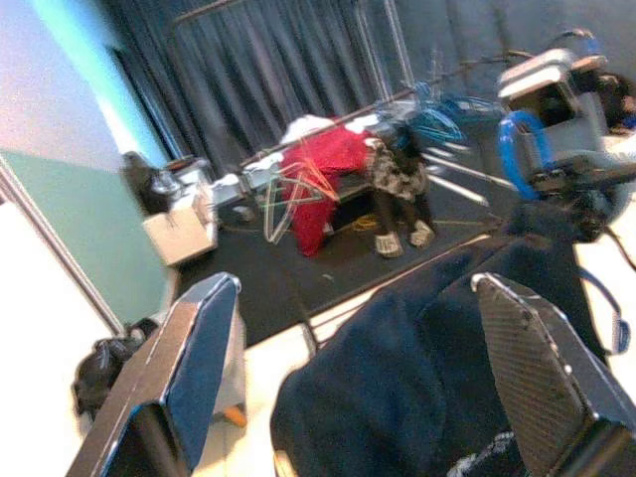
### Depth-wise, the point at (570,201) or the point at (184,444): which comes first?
It looks like the point at (184,444) is nearer.

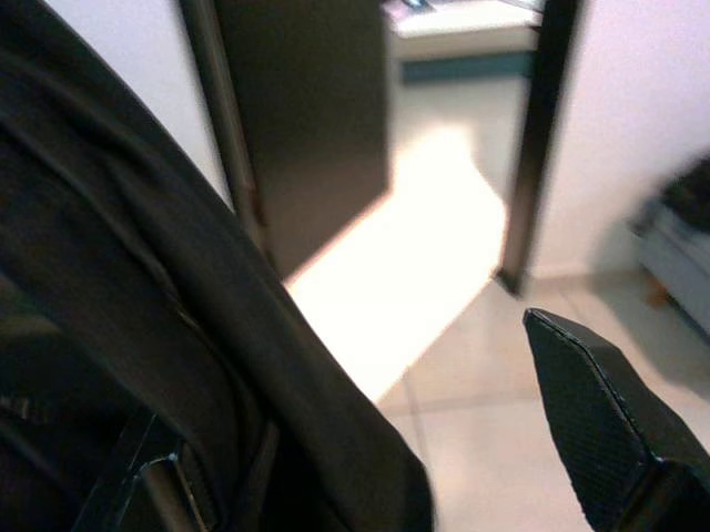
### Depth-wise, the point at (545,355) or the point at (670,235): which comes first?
It looks like the point at (545,355) is nearer.

